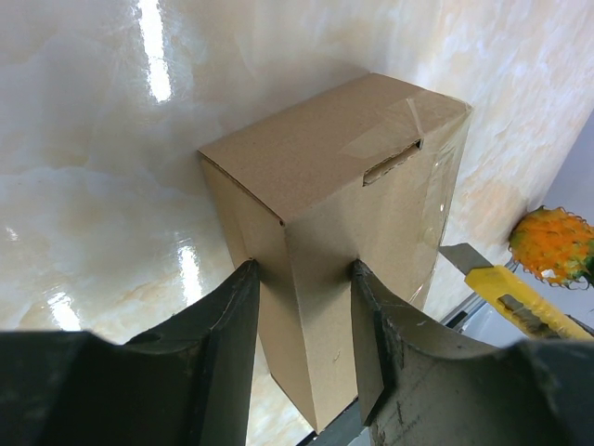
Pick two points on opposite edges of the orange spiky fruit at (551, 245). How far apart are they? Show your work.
True span ≈ 10.6 cm
Endpoints: (551, 210), (551, 284)
Span in pixels = 284 − 210 = 74 px
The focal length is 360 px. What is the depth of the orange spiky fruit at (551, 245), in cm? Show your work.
Depth = focal length × true span ÷ span in pixels = 360 × 10.6 ÷ 74 = 51.6 cm
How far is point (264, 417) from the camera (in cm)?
28.2
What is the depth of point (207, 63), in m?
0.112
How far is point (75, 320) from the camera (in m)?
0.127
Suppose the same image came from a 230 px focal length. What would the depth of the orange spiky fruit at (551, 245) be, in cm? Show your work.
Depth = focal length × true span ÷ span in pixels = 230 × 10.6 ÷ 74 = 32.9 cm
